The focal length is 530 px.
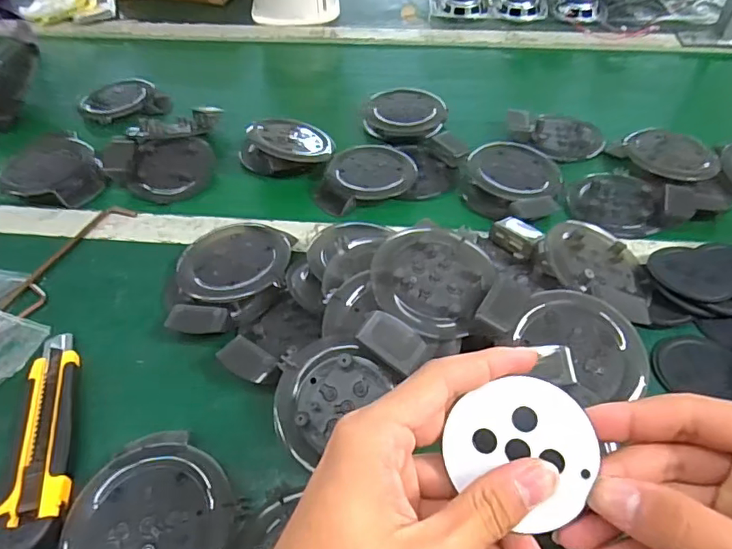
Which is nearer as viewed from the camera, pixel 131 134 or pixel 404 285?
pixel 404 285

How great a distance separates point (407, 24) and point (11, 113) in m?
0.547

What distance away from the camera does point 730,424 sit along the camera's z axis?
0.657 feet

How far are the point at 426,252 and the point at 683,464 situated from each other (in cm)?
20.3

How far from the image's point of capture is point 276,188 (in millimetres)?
576

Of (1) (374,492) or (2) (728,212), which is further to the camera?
(2) (728,212)

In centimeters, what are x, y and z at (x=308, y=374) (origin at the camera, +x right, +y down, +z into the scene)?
(-3.7, 6.3, 33.3)

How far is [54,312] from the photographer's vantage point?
1.345 ft

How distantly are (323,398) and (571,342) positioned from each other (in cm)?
16.1

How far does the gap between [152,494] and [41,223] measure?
31.1cm

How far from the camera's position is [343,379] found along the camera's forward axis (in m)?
0.331

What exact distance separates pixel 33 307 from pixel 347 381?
266 millimetres

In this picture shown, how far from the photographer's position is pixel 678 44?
71.0 centimetres

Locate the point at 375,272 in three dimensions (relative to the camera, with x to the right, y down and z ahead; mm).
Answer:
(6, -1, 360)

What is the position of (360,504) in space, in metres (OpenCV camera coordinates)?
(-0.002, 0.083, 0.189)

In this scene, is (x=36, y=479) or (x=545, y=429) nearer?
(x=545, y=429)

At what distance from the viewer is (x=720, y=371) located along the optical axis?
363 mm

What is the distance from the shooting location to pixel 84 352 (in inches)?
15.16

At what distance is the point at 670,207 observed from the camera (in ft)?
1.542

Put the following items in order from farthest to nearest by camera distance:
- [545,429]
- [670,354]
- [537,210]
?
[537,210] > [670,354] > [545,429]

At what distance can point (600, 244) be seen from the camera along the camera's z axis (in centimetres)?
42.5

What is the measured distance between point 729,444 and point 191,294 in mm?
344

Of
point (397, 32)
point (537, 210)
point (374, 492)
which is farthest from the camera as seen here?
point (397, 32)
